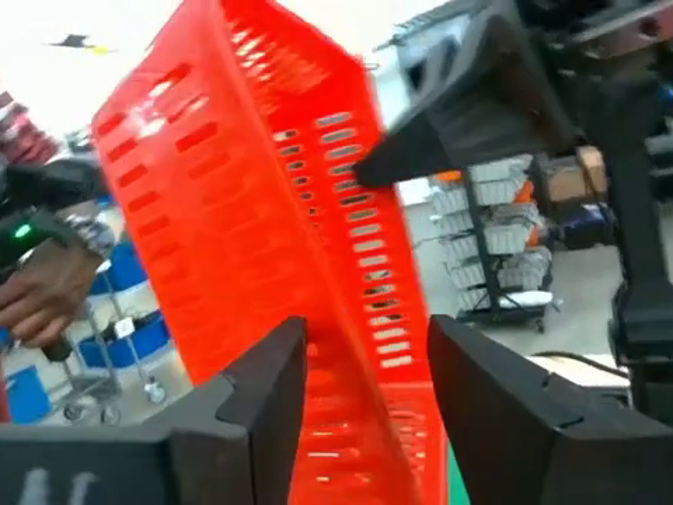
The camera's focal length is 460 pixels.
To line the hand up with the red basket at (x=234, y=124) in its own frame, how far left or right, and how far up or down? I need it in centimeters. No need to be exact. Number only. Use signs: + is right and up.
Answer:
-3, 5
